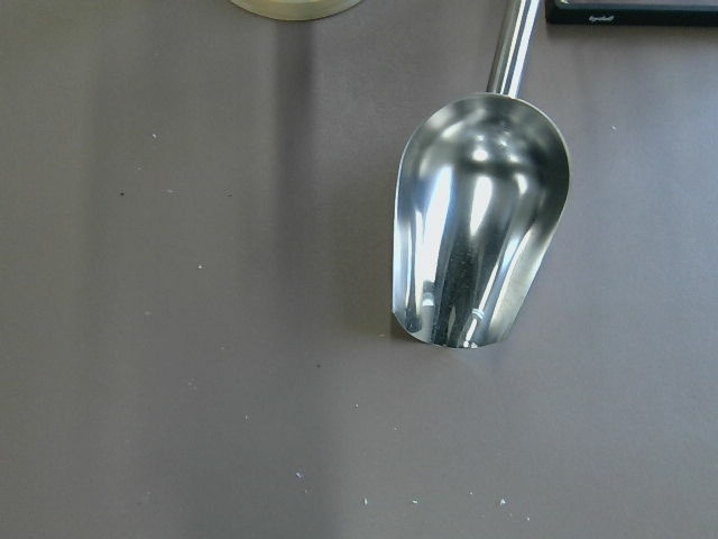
From the lens, point (128, 191) is about 33.3 centimetres away.
The actual distance between point (128, 191) and point (80, 422) is close to 14.5 centimetres.
Point (52, 236) appears at a camera distance of 32.9 centimetres.
The estimated depth of point (80, 422) from the camera is 31.2 centimetres.
In this image, the depth of point (1, 396) is roughly 31.4 centimetres.
The depth at point (512, 348) is 32.0 centimetres.
The Euclidean distance from point (52, 236) to point (512, 348) measures 29.7 centimetres.
The camera's distance to point (426, 288) comes out to 30.8 centimetres.
